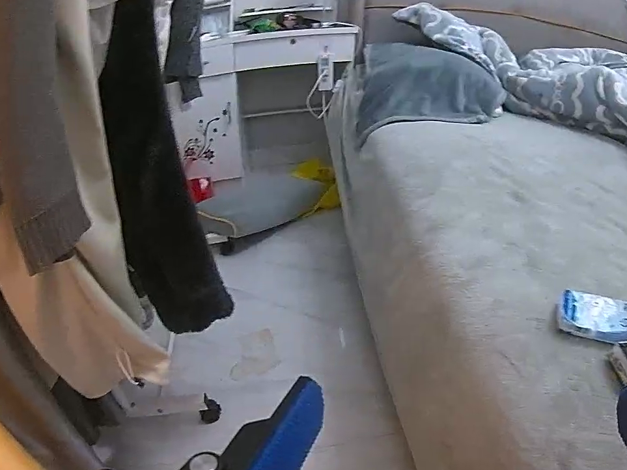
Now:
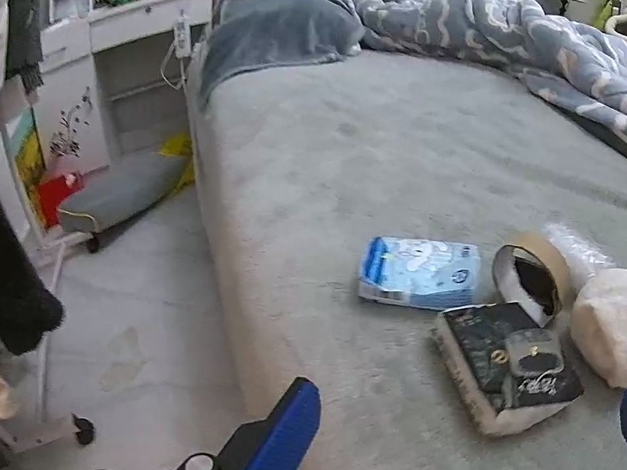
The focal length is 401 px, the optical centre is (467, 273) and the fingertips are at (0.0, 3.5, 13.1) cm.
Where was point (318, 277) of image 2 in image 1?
[522, 313]
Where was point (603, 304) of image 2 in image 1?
out of view
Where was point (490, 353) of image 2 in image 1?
out of view
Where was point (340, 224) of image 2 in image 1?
[532, 277]
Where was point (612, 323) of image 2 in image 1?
out of view
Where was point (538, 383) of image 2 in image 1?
out of view
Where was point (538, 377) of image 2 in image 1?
out of view
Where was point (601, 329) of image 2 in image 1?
out of view
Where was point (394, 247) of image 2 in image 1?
[580, 298]
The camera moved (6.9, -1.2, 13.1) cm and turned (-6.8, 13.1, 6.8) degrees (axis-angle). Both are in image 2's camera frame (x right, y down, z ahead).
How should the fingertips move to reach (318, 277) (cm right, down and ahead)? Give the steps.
Same point in image 1: (522, 313)
Lens distortion: too large to triangulate
Depth by eye ≈ 26.1 cm
Right of the camera ≈ -10.2 cm
Down from the camera ≈ 0.3 cm
From the fingertips = (right, down, depth) - fingertips = (-10.2, 0.3, 26.1) - (0.0, 3.5, 13.1) = (-10.2, -3.2, 13.0) cm
Between the fingers? no
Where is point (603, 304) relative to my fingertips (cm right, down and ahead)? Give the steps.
Same point in image 1: out of view, so can't triangulate
Depth by eye ≈ 20.4 cm
Right of the camera ≈ 7.2 cm
Down from the camera ≈ 1.7 cm
From the fingertips = (right, down, depth) - fingertips = (7.2, 1.7, 20.4) - (0.0, 3.5, 13.1) = (7.2, -1.8, 7.3) cm
Between the fingers? no
